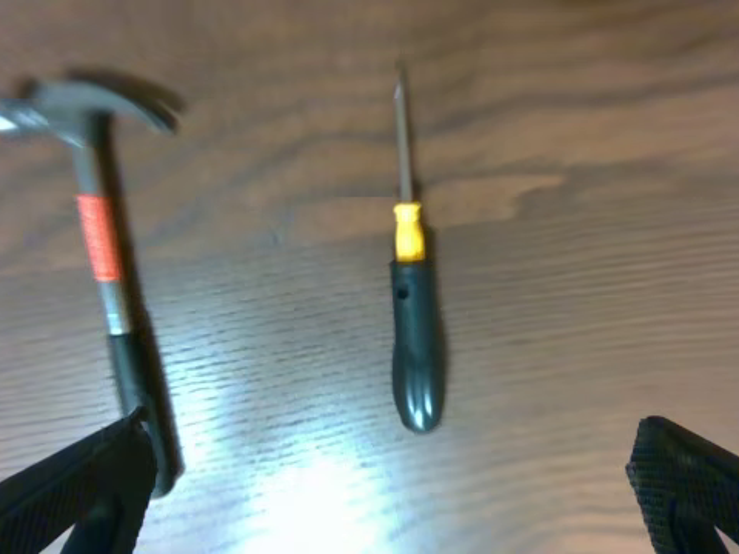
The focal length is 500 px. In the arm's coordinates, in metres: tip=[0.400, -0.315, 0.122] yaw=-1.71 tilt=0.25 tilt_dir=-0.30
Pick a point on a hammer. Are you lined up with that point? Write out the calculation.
Hammer: pixel (65, 108)
Going straight down, the gripper lands at: (377, 300)
Gap right in the picture ≈ -0.122 m
Gap up in the picture ≈ 0.080 m
Picture right, in the arm's axes = (cos(yaw), sin(yaw)) = (cos(-1.71), sin(-1.71)) = (-0.139, -0.990)
Picture up, in the arm's axes = (-sin(yaw), cos(yaw)) = (0.990, -0.139)
Move = gap right × picture right + gap up × picture up = -0.122 × (-0.139, -0.990) + 0.080 × (0.990, -0.139) = (0.096, 0.110) m
Target = tip + move = (0.400, -0.315) + (0.096, 0.110) = (0.496, -0.205) m
Length of the move = √(0.096² + 0.110²) = 0.146 m
Lined up (within 0.02 m)? 0.146 ≥ 0.02, so no
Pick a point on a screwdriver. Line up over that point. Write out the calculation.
Screwdriver: pixel (417, 348)
Going straight down, the gripper lands at: (377, 300)
Gap right in the picture ≈ 0.017 m
Gap up in the picture ≈ -0.017 m
Picture right, in the arm's axes = (cos(yaw), sin(yaw)) = (cos(-1.71), sin(-1.71)) = (-0.139, -0.990)
Picture up, in the arm's axes = (-sin(yaw), cos(yaw)) = (0.990, -0.139)
Move = gap right × picture right + gap up × picture up = 0.017 × (-0.139, -0.990) + (-0.017) × (0.990, -0.139) = (-0.019, -0.014) m
Target = tip + move = (0.400, -0.315) + (-0.019, -0.014) = (0.381, -0.329) m
Length of the move = √((-0.019)² + (-0.014)²) = 0.024 m
Already lined up (within 0.02 m)? 0.024 ≥ 0.02, so no
